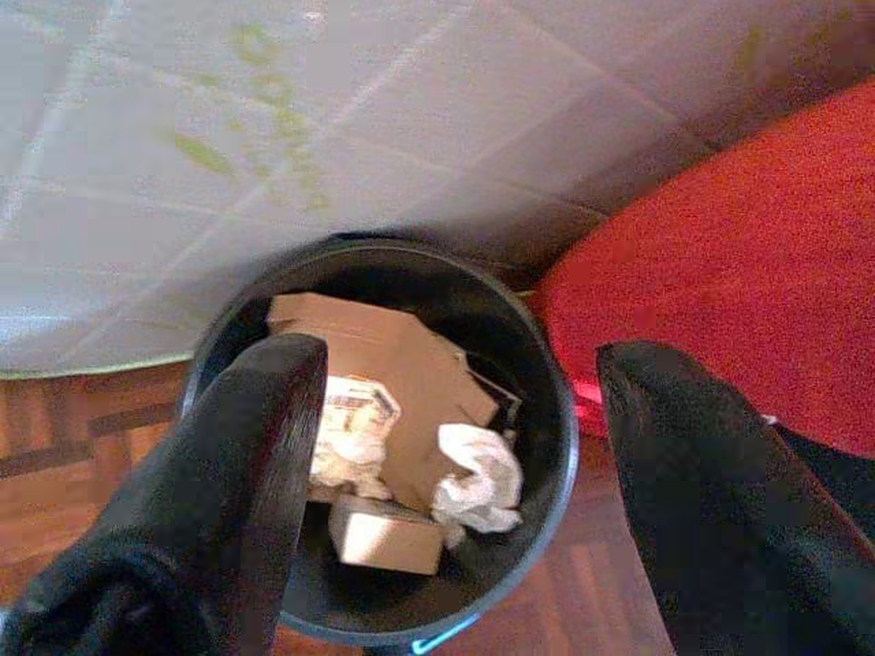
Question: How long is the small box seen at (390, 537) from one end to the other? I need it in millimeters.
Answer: Best guess, 103 millimeters.

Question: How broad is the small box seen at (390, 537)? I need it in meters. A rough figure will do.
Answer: 0.06 meters wide.

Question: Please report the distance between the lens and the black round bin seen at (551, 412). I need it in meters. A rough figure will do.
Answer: It's roughly 0.43 meters from the lens.

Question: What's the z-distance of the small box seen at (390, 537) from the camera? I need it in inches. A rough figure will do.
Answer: I'd say 18 inches.

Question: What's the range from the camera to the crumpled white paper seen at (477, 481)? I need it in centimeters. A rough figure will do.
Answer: About 45 centimeters.

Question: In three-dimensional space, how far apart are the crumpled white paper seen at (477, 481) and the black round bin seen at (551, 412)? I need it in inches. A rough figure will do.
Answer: The distance is about 3 inches.

